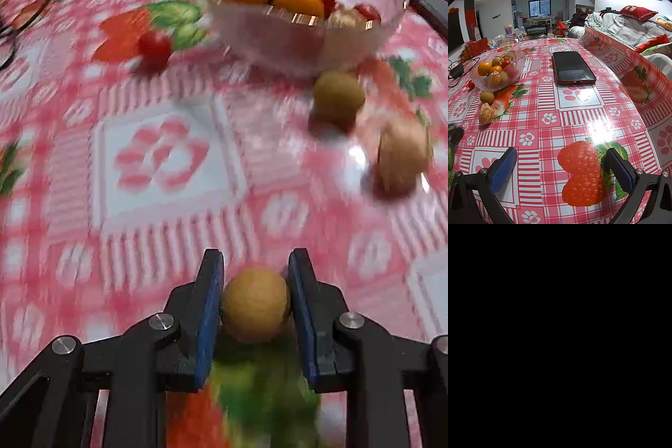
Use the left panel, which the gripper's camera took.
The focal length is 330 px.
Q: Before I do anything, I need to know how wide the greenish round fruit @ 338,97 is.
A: 1.0 inches
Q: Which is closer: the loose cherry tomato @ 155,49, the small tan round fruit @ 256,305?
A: The small tan round fruit
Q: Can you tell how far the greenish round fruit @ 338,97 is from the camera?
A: 5.9 inches
